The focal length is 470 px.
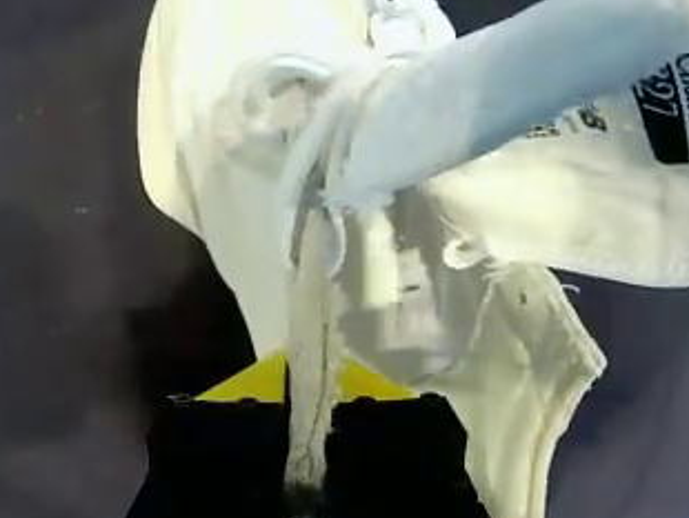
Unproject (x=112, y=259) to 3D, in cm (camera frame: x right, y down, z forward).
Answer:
(-10.7, 0.3, 20.0)

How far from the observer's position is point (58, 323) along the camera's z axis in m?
0.196

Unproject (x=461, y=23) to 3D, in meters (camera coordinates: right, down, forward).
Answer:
(0.065, -0.123, 0.223)

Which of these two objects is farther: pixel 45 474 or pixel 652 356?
pixel 652 356

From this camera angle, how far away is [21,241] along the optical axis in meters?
0.193

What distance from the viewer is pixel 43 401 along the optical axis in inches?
7.62

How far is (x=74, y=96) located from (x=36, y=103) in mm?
23

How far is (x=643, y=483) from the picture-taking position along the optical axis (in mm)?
236

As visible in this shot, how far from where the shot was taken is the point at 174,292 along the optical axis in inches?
8.01

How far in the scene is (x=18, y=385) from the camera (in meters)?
0.192

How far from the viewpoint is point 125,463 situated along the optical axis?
0.651ft

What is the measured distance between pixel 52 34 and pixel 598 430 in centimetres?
37.5

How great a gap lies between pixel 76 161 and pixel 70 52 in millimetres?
61

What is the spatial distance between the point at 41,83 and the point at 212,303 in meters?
0.146

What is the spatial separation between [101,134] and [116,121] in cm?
1.0

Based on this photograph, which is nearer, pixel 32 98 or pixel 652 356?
pixel 32 98

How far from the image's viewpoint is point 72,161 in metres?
0.197

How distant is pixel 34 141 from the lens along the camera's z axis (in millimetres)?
195

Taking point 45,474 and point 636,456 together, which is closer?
point 45,474

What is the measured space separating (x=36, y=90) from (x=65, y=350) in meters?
0.134

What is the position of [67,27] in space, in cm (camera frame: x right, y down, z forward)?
(-14.8, -11.8, 19.7)
